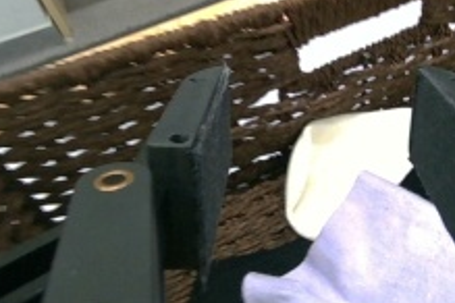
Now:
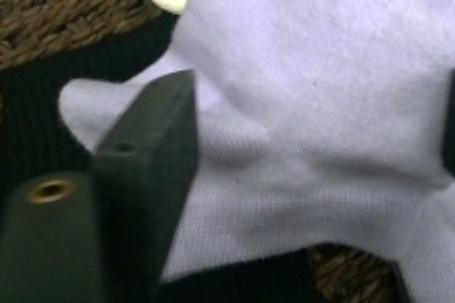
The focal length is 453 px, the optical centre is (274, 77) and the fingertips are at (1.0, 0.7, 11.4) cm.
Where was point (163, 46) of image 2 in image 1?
[300, 258]
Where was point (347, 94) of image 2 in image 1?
[414, 293]
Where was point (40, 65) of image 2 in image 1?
[219, 263]
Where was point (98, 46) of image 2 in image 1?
[256, 255]
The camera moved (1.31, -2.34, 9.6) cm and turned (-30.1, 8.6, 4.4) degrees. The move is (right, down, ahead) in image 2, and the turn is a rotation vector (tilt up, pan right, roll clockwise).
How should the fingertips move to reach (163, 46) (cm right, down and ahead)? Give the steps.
Match in image 1: (300, 258)
Lens distortion: small
Corrected for the turn = (300, 258) rotated by (30.1, -8.6, -4.4) degrees = (235, 11)
Disparity in x = 235 - 163 = 72 px
Pixels from centre = 235 - 274 = -39 px
Depth = (focal length × move right - pixels from centre × move ahead) / disparity = (453 × 1.31 - (-39) × 9.6) / 72 = (593.43 - (-374.4)) / 72 = 967.83 / 72 = 13.4 cm
Right of the camera = (x - centre x) × depth / focal length = (163 - 274) × 13.4 / 453 = -3.3 cm
Down from the camera = (y - centre y) × depth / focal length = (46 - 77) × 13.4 / 453 = -0.9 cm
From the fingertips = (right, down, depth) - fingertips = (-3.3, -0.9, 13.4) - (1.0, 0.7, 11.4) = (-4.3, -1.6, 2.0) cm
Would closing now pinch that exact spot? no
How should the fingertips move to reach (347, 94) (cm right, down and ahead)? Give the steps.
Match in image 1: (414, 293)
Lens distortion: small
Corrected for the turn = (414, 293) rotated by (30.1, -8.6, -4.4) degrees = (338, 30)
Disparity in y = 30 - 94 = -64 px
Pixels from centre = 30 - 77 = -47 px
Depth = (focal length × move down - pixels from centre × move ahead) / disparity = (453 × (-2.34) - (-47) × 9.6) / (-64) = (-1060.02 - (-451.2)) / (-64) = -608.82 / (-64) = 9.5 cm
Right of the camera = (x - centre x) × depth / focal length = (347 - 274) × 9.5 / 453 = 1.5 cm
Down from the camera = (y - centre y) × depth / focal length = (94 - 77) × 9.5 / 453 = 0.4 cm
From the fingertips = (right, down, depth) - fingertips = (1.5, 0.4, 9.5) - (1.0, 0.7, 11.4) = (0.5, -0.3, -1.9) cm
Would closing now pinch that exact spot? yes
